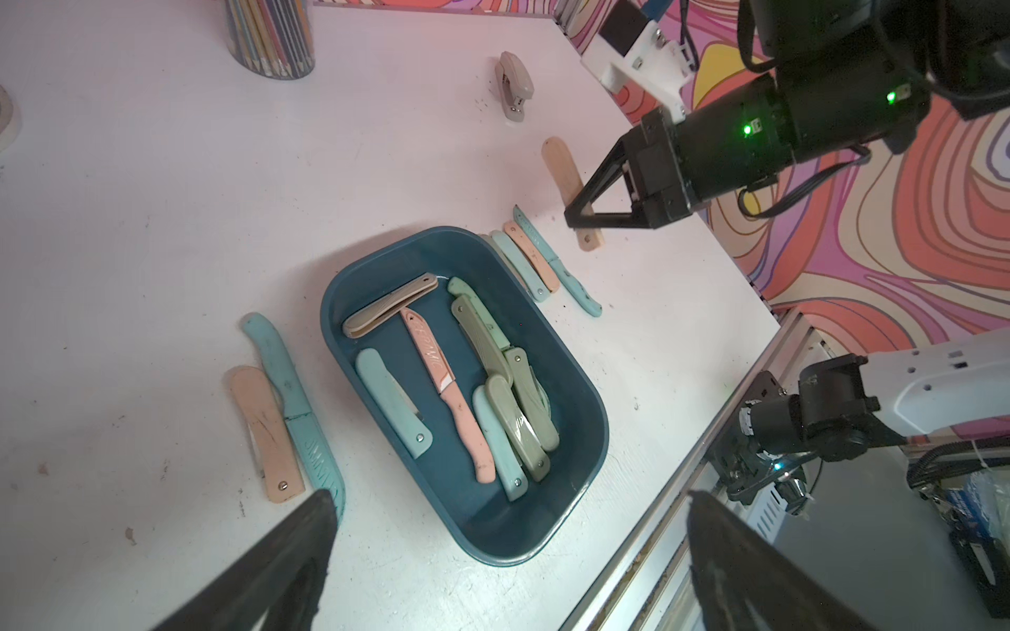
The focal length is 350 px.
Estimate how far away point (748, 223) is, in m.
0.635
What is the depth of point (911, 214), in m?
0.484
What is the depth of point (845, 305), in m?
0.577
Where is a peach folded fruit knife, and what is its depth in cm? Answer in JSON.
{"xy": [563, 163], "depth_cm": 30.8}
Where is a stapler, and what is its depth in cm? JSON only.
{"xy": [513, 84], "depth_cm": 50.8}
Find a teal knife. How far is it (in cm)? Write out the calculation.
Position in the image: (290, 404)
Endpoints: (254, 313), (342, 520)
Size in pixels = √((342 − 254)² + (520 − 313)²) = 225 px
Actual size ≈ 16.5 cm
Depth = focal length × actual size / size in pixels = 350 × 16.5 / 225 = 25.7 cm
